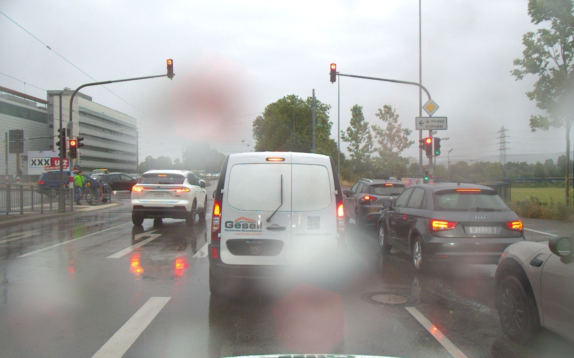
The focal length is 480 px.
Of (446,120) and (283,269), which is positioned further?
(446,120)

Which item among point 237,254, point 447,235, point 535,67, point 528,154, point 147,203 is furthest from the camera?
point 528,154

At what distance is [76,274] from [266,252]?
1971cm

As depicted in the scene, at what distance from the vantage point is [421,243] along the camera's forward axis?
777cm

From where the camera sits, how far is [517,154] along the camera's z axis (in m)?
22.1

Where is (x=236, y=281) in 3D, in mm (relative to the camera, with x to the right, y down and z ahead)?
(-639, 1165, 5585)

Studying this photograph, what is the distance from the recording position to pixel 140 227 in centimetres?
1413

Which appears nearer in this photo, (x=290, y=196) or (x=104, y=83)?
(x=290, y=196)

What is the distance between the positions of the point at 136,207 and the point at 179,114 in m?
2.88

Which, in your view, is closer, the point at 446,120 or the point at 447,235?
the point at 447,235

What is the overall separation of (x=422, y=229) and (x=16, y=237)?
13655 mm

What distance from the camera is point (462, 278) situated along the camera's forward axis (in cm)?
714

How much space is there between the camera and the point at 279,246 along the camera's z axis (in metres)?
5.73

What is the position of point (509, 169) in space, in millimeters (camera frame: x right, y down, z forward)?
(10052, -311, 22246)

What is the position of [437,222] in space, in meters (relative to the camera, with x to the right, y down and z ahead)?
(2.23, 0.68, 7.39)

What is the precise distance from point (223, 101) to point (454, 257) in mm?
4160

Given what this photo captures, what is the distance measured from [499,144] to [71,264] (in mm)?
20530

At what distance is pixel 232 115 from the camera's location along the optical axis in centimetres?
578

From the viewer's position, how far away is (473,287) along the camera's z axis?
7159mm

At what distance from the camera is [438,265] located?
7.31 m

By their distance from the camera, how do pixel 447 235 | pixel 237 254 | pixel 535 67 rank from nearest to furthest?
pixel 237 254 → pixel 447 235 → pixel 535 67

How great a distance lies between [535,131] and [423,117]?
495cm

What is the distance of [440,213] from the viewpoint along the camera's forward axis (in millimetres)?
7402
